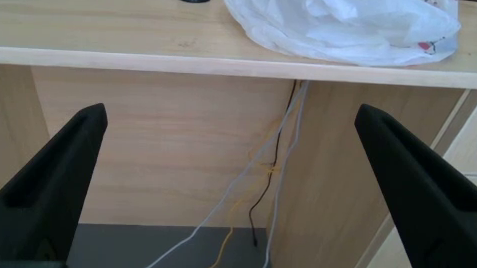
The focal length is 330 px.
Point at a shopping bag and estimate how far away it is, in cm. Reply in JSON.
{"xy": [345, 6], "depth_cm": 26.4}
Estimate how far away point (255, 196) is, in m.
1.108
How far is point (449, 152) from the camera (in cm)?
41.9
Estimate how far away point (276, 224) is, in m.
1.079
